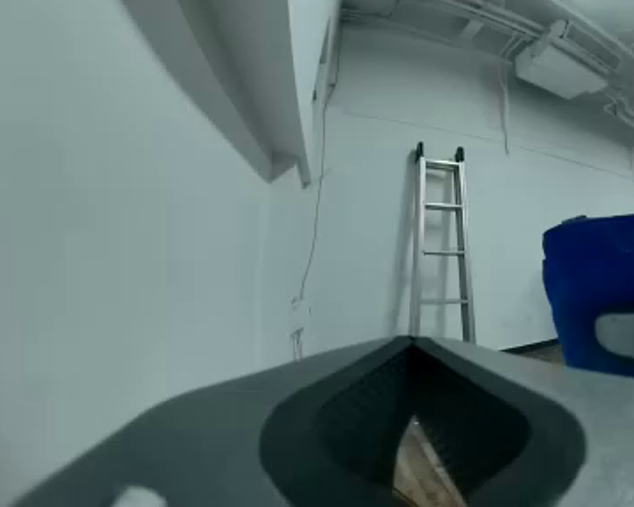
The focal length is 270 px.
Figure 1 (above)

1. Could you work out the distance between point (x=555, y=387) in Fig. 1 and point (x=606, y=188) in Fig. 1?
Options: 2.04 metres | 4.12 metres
4.12 metres
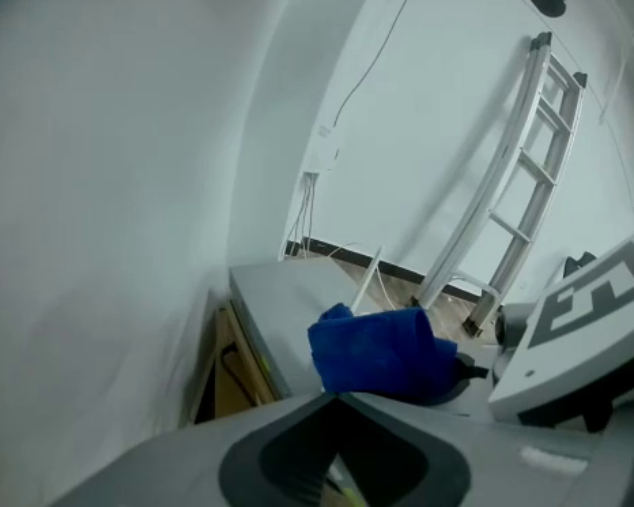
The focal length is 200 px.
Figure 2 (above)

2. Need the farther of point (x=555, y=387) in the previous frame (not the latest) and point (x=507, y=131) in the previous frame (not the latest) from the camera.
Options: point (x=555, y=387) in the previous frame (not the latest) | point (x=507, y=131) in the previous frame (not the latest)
point (x=507, y=131) in the previous frame (not the latest)
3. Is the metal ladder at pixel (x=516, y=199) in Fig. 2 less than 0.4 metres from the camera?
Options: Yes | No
No
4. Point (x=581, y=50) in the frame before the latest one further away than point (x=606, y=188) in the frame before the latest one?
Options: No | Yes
No
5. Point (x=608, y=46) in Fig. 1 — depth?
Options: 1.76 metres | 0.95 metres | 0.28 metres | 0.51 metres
0.95 metres
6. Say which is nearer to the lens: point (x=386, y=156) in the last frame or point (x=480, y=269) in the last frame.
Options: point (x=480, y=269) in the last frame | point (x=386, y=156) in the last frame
point (x=386, y=156) in the last frame
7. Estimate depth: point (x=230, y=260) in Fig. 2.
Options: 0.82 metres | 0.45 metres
0.45 metres
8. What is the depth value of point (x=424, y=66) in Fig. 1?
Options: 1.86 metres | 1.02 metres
1.86 metres
